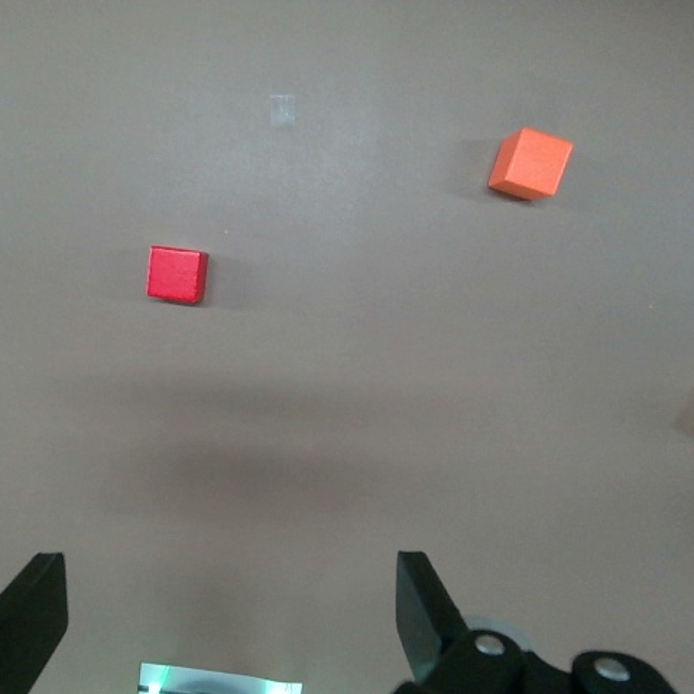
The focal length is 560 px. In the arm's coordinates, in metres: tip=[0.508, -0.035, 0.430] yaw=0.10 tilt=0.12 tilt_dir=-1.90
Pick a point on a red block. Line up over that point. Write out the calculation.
Red block: pixel (174, 268)
Going straight down, the gripper lands at: (278, 329)
Error right in the picture ≈ -0.098 m
Error up in the picture ≈ 0.069 m
Picture right, in the arm's axes = (cos(yaw), sin(yaw)) = (cos(0.10), sin(0.10)) = (0.995, 0.100)
Picture up, in the arm's axes = (-sin(yaw), cos(yaw)) = (-0.100, 0.995)
Move = error right · picture right + error up · picture up = -0.098 · (0.995, 0.100) + 0.069 · (-0.100, 0.995) = (-0.104, 0.059) m
Target = tip + move = (0.508, -0.035) + (-0.104, 0.059) = (0.404, 0.024) m
Length of the move = √((-0.104)² + 0.059²) = 0.120 m
Lined up before moving (within 0.02 m)? 0.120 ≥ 0.02, so no
